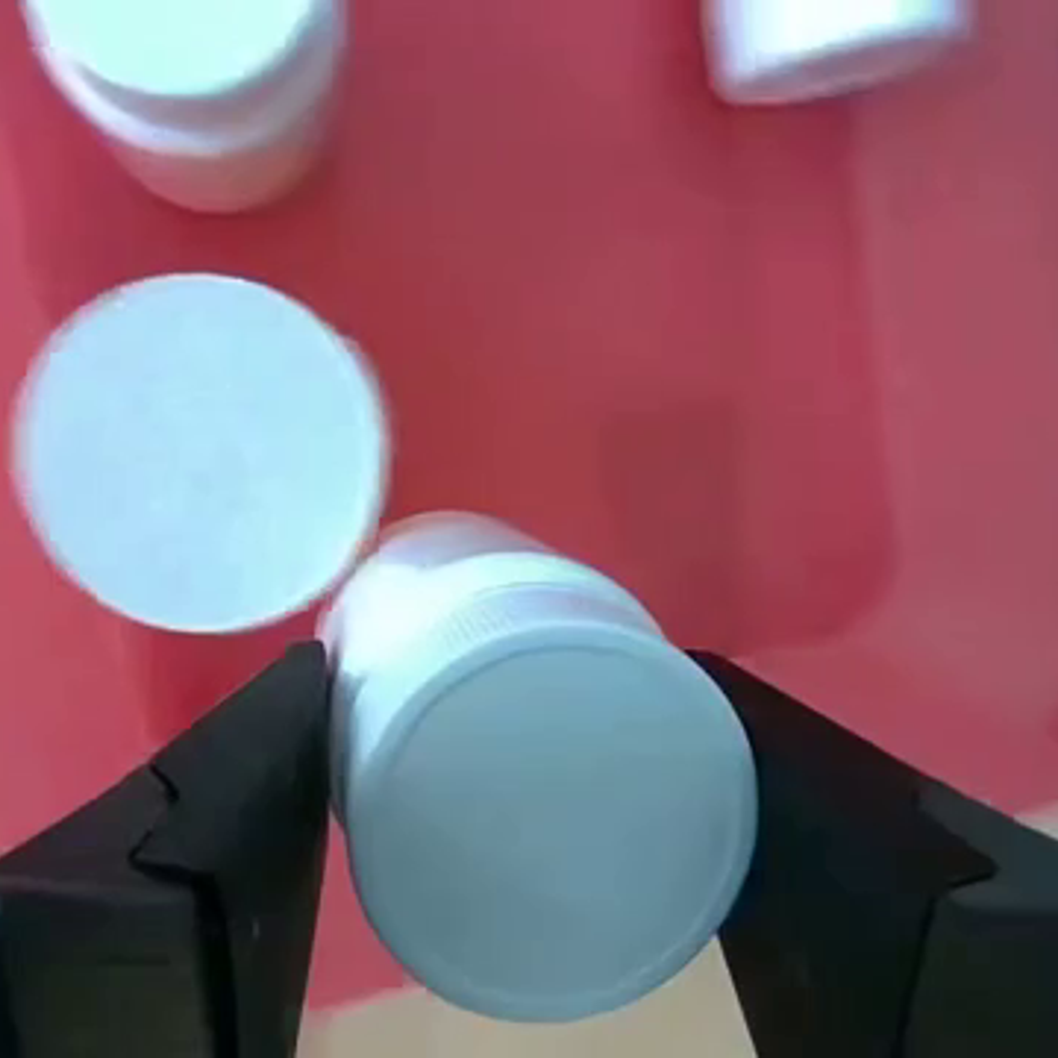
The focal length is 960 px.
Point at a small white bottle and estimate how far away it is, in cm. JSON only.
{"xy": [794, 48], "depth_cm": 15.8}
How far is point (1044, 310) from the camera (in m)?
0.170
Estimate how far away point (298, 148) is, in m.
0.152
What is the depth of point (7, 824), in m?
0.192
